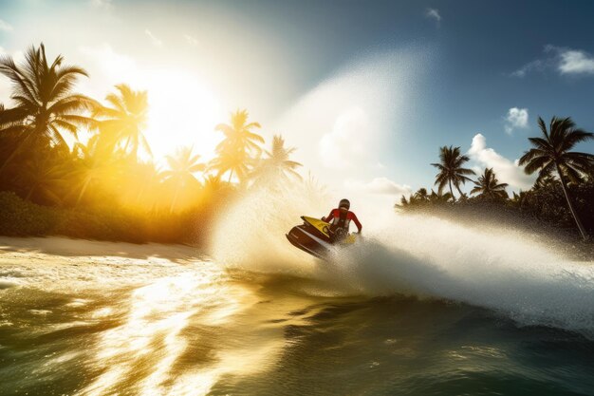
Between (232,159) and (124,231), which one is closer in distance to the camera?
(124,231)

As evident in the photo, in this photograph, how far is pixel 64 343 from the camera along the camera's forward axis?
11.6 feet

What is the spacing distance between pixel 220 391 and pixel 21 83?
26788 mm

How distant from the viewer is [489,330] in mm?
4559

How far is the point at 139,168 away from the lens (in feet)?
106

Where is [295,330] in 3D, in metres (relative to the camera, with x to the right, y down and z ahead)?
(-0.02, 1.97, 4.57)

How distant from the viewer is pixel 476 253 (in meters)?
7.46

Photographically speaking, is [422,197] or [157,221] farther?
[422,197]

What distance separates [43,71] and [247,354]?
2641 cm

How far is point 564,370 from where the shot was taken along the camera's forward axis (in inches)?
130

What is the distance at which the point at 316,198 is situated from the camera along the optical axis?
1806 centimetres

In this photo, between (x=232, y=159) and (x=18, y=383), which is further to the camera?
(x=232, y=159)

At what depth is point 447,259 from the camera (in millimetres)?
7598

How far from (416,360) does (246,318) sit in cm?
267

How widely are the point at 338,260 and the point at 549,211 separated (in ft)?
128

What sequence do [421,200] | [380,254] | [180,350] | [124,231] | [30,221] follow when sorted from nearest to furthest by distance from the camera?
[180,350] → [380,254] → [30,221] → [124,231] → [421,200]

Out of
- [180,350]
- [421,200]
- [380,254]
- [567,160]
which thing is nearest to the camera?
[180,350]

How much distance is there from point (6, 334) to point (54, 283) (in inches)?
126

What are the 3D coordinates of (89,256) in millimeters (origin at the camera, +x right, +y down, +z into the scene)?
(-7719, 2190, 11375)

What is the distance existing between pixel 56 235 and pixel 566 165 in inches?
1803

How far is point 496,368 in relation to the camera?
3.21 metres

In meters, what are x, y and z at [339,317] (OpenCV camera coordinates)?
(0.73, 2.06, 5.25)

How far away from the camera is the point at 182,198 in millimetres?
39438
